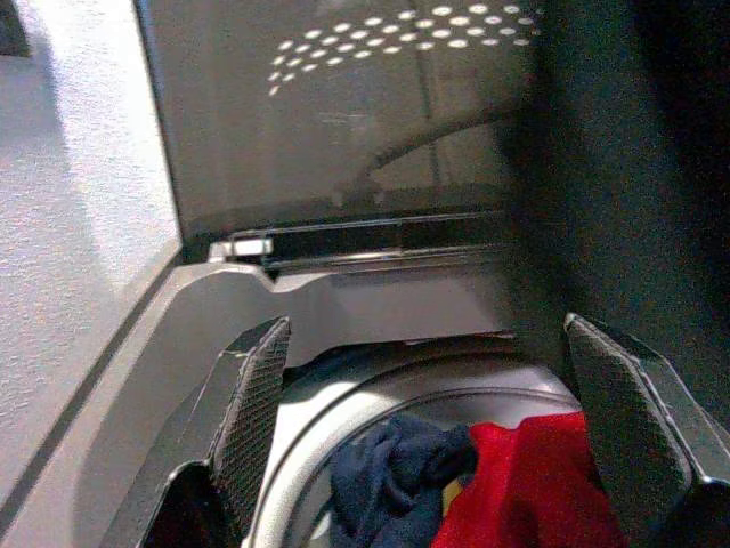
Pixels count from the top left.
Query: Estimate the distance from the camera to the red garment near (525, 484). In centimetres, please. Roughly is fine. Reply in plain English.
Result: In camera coordinates, the red garment near (525, 484) has a depth of 29 cm.
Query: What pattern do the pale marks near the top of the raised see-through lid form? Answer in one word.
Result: Dots
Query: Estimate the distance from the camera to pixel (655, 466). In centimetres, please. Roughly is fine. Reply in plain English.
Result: The estimated depth of pixel (655, 466) from the camera is 7 cm.
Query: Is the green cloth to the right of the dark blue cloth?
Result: The cloth to the right of the dark blue one is red, not green.
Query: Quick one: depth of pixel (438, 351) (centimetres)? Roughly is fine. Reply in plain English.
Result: From where the picture was taken, pixel (438, 351) is about 45 cm away.
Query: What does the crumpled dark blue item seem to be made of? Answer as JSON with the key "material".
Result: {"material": "fabric"}
